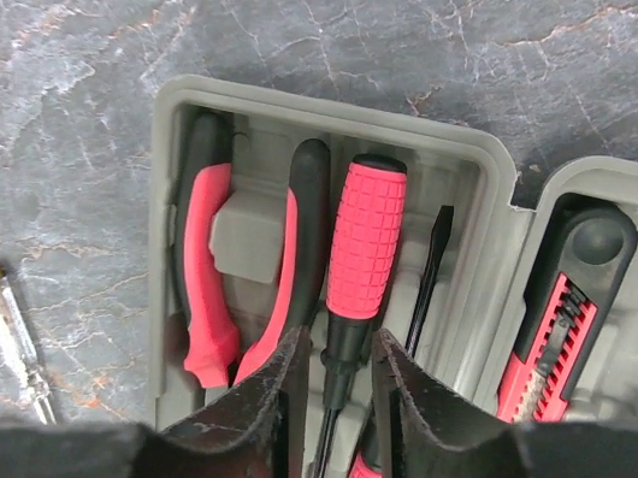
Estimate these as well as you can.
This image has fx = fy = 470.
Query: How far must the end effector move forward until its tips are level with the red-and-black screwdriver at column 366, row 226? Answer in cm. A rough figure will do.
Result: Looks like 3 cm.
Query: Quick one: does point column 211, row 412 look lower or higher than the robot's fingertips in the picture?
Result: In the picture, point column 211, row 412 appears lower than the robot's fingertips.
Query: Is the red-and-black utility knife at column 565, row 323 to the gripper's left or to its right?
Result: The answer is right.
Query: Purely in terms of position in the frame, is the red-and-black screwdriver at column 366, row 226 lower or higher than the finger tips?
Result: The red-and-black screwdriver at column 366, row 226 is higher in the frame.
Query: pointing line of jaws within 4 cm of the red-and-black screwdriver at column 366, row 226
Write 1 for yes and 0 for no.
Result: 1
